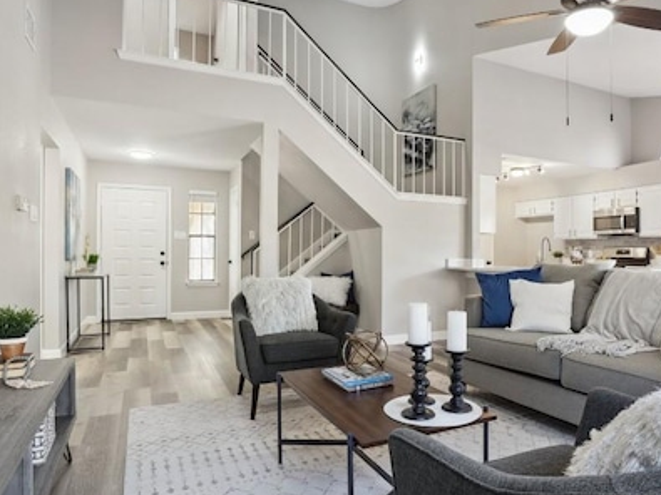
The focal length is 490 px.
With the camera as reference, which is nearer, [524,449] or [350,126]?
[524,449]

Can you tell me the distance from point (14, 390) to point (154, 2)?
200 inches

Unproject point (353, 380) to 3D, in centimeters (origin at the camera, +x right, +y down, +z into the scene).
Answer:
(12, 65, 240)

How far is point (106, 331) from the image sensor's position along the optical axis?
669 centimetres

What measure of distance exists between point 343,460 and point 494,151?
4582 millimetres

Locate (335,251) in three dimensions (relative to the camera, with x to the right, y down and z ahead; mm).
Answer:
(105, 63, 7113)

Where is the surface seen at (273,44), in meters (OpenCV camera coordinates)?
(-0.82, -3.10, 7.76)

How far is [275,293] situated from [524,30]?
3.99 meters

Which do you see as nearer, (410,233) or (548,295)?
(548,295)

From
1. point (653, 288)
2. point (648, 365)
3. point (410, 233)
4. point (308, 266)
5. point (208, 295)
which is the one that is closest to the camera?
point (648, 365)

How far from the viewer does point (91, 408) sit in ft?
11.9

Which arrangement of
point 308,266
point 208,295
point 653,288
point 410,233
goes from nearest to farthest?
point 653,288
point 410,233
point 308,266
point 208,295

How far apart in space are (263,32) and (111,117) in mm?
3202

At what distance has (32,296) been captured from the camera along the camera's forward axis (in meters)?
3.99

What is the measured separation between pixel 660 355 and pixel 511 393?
941 mm

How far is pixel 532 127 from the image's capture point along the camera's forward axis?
20.4ft

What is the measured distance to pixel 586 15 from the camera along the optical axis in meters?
3.01

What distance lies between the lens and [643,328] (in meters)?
2.93

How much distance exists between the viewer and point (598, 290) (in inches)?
135

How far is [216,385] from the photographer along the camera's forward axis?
4190 mm

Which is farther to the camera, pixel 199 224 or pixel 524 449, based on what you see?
pixel 199 224

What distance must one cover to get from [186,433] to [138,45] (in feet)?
14.7

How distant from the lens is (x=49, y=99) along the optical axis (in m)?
4.55
